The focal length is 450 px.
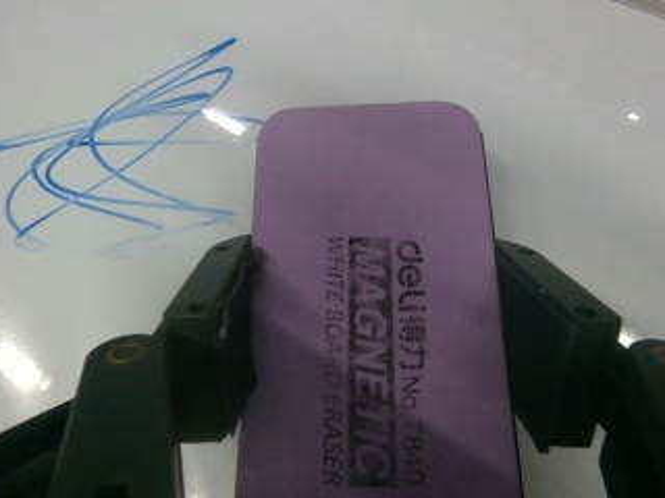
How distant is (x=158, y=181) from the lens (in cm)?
13.0

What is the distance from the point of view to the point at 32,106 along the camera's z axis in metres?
0.141

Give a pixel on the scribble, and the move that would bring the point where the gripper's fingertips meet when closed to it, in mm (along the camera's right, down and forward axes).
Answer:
(111,154), offset (-73, -37, 21)

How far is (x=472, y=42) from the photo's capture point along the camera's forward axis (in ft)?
0.460

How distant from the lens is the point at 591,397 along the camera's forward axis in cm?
7.1

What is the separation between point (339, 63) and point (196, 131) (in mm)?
49

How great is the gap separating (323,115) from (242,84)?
52mm

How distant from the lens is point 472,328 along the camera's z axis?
8.4 cm

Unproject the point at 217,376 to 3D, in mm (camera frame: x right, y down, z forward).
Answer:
(-18, 20, 71)

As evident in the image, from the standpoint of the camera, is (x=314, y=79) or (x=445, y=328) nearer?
(x=445, y=328)

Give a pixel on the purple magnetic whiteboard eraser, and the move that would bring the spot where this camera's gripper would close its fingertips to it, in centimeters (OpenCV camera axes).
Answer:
(383, 312), offset (0.3, 0.4, -2.6)

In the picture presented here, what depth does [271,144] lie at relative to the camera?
9.9 centimetres

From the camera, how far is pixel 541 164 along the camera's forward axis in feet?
0.418

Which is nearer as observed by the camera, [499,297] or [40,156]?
[499,297]

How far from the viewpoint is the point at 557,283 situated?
0.256 ft

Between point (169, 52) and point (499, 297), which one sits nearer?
point (499, 297)

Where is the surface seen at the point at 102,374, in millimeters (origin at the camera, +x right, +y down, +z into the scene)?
(-32, 17, 61)

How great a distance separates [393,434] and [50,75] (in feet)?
0.494
